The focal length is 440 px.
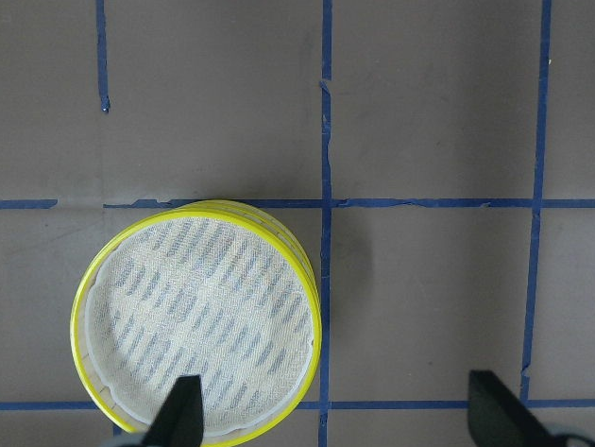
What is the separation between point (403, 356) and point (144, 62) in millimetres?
437

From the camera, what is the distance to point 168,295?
41.6 cm

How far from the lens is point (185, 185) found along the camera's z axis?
19.13 inches

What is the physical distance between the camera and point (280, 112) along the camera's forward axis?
47.7 cm

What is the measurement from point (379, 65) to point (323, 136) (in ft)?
0.313

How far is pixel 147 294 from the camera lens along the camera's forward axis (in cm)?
41.5

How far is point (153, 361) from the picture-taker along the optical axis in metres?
0.423

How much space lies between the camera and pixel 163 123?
0.478 meters

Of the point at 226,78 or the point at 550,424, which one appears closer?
the point at 226,78

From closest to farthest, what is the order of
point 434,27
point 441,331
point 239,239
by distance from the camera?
point 239,239 → point 434,27 → point 441,331

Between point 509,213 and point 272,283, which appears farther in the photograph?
point 509,213

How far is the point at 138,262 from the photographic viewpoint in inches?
16.17

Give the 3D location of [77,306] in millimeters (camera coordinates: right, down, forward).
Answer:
(-196, 74, 390)

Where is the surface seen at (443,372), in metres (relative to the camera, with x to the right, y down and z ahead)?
(0.171, 0.175, 0.513)

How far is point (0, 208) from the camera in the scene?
0.488 metres

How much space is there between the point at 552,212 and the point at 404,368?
244 mm

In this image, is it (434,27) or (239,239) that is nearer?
(239,239)

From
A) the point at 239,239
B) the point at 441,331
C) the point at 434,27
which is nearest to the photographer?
the point at 239,239

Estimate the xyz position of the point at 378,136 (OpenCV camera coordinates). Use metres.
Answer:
(0.088, -0.095, 0.481)

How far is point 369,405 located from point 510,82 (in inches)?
15.69

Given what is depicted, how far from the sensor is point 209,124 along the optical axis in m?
0.478

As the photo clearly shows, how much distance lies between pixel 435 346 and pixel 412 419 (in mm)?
94

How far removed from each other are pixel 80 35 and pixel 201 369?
14.55 inches
